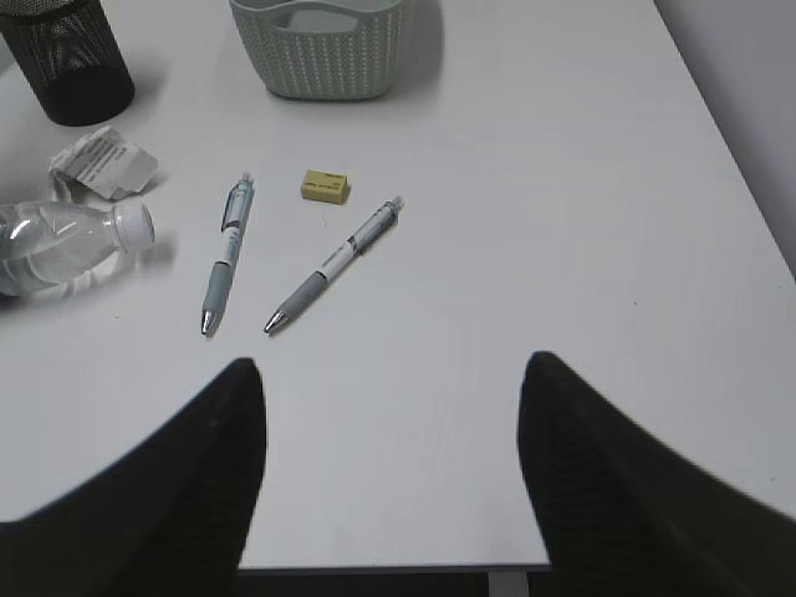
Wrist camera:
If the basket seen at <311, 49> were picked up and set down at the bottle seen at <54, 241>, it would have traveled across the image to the left.
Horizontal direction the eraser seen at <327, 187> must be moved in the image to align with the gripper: right.
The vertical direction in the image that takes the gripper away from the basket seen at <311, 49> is down.
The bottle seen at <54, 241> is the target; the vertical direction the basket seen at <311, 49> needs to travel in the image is down.
